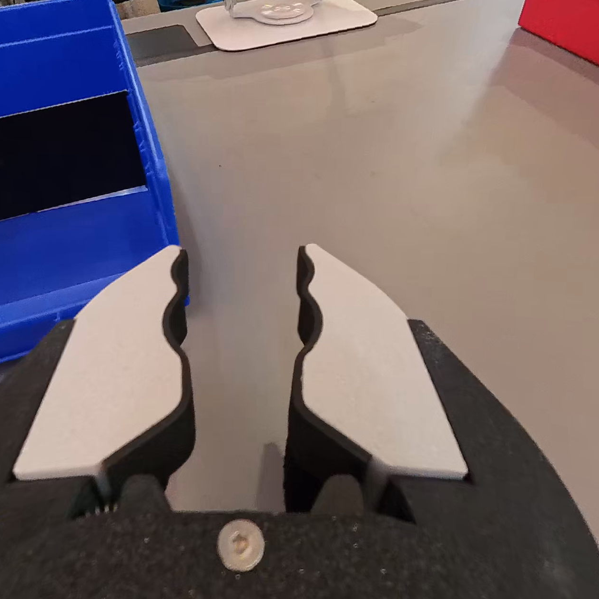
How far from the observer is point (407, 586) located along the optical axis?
5.0 centimetres

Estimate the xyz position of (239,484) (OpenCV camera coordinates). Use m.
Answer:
(-0.030, 0.084, 0.181)

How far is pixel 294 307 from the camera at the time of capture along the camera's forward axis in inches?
9.44

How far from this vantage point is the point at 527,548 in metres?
0.059

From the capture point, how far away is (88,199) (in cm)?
28.6

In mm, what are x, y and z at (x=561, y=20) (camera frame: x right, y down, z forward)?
(281, -309, 449)

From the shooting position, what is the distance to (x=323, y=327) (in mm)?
92

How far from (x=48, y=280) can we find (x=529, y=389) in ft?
0.958

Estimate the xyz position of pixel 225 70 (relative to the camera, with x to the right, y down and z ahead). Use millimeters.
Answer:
(-90, -272, 429)

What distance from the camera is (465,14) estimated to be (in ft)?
1.733

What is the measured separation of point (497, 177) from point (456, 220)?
0.066m

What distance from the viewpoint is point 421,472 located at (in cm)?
6.6

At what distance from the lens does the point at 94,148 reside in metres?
0.255

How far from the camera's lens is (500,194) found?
1.017ft
